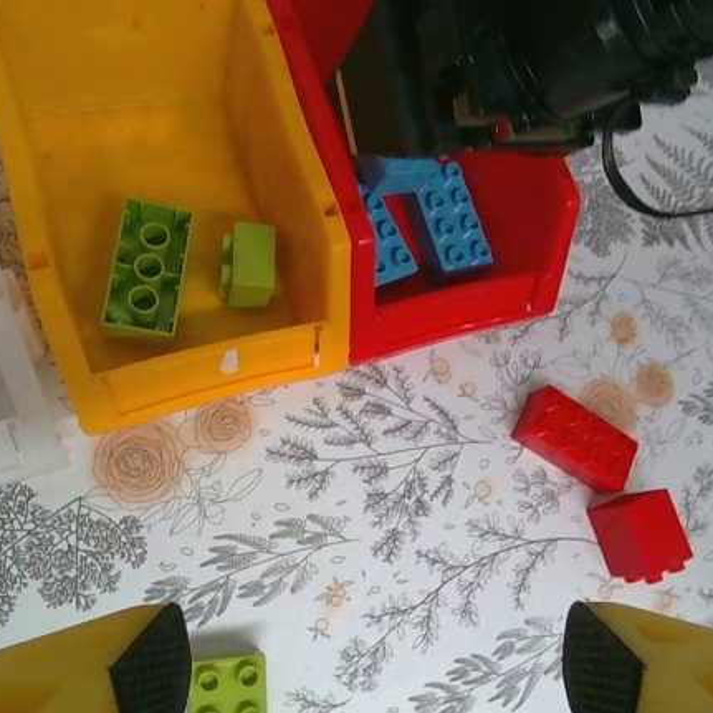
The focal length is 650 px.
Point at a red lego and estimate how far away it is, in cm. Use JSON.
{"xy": [566, 434], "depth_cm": 34.3}
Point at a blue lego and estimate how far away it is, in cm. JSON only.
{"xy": [455, 244], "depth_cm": 34.9}
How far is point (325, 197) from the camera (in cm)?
26.6
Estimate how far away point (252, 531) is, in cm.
30.2
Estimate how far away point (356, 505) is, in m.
0.320
